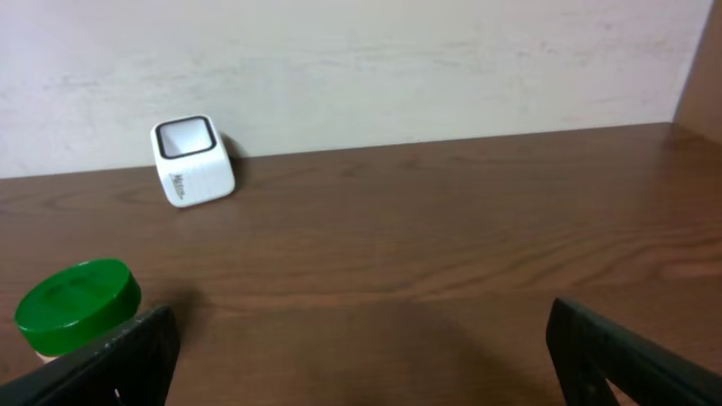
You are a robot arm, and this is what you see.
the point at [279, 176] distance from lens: 0.542 meters
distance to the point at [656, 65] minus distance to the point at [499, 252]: 0.202 meters
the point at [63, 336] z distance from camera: 0.209 meters
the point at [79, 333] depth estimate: 0.211 meters
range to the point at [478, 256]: 0.355 meters
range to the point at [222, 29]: 0.513 meters
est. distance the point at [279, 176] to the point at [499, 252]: 0.326 meters
